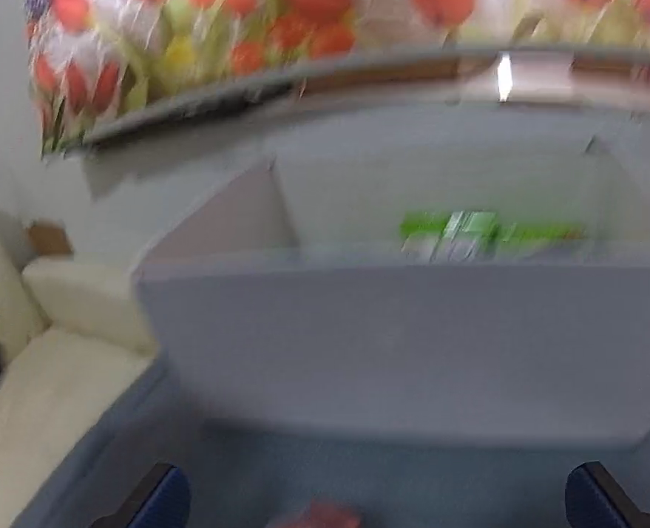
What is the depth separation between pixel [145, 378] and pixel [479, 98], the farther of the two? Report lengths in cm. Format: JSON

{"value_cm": 8.0}

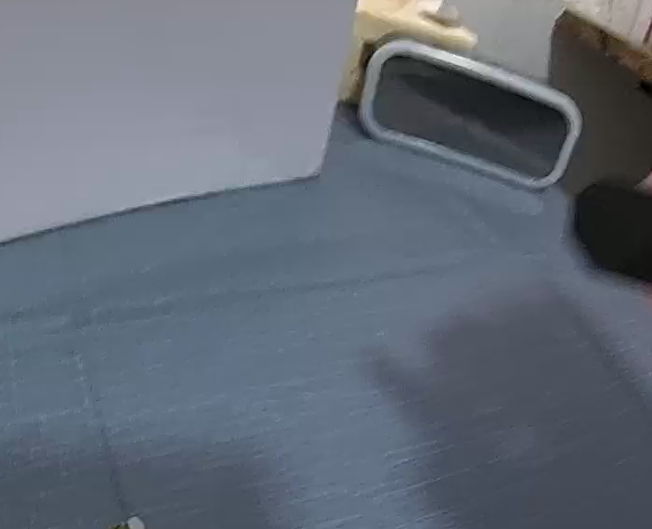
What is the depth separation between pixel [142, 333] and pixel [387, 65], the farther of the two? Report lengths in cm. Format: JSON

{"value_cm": 15.3}

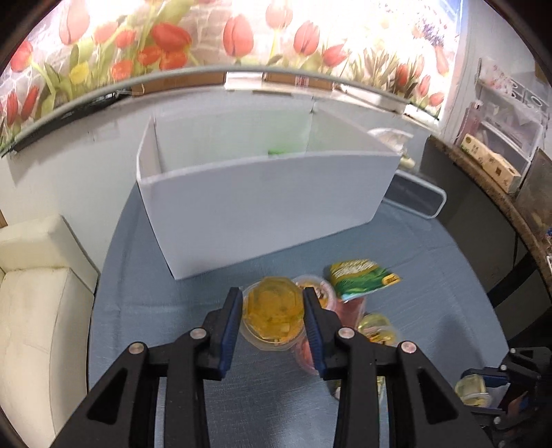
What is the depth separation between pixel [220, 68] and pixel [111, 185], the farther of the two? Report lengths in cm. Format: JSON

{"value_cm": 12.6}

